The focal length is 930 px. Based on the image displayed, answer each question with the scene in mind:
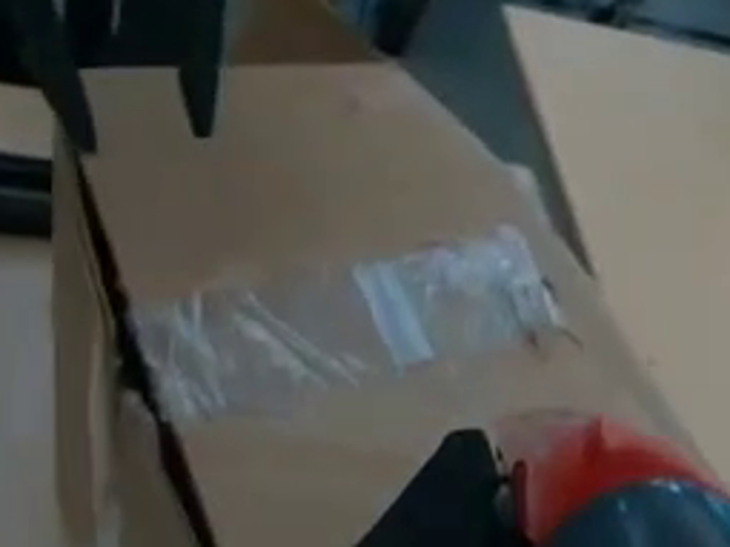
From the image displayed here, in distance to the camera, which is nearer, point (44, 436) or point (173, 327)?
point (173, 327)

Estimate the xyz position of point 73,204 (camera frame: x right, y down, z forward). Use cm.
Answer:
(-10.5, -2.4, 35.3)

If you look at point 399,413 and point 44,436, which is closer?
point 399,413

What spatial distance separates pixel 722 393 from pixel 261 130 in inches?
23.45

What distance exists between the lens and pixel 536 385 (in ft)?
1.091

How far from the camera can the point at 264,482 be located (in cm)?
27.8

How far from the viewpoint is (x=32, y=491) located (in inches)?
24.18

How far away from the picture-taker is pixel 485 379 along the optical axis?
328mm

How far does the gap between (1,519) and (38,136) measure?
366mm

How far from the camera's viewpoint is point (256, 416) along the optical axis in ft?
0.963

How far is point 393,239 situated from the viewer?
1.216 ft

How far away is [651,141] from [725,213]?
0.426 feet

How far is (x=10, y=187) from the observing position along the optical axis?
2.550 ft

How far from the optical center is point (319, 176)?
385 mm

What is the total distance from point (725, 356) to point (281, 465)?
27.18 inches

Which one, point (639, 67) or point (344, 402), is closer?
point (344, 402)

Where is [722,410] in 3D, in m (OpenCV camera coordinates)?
(0.325, 0.125, 0.813)

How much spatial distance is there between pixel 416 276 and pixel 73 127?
5.17 inches

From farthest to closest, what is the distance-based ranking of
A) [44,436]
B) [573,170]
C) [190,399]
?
[573,170]
[44,436]
[190,399]

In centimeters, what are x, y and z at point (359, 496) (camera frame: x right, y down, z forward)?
(-0.1, 6.8, 28.1)

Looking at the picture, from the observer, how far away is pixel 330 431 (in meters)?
0.296

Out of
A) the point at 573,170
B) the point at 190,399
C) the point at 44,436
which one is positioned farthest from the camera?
the point at 573,170

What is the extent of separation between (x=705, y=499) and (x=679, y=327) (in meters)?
0.852
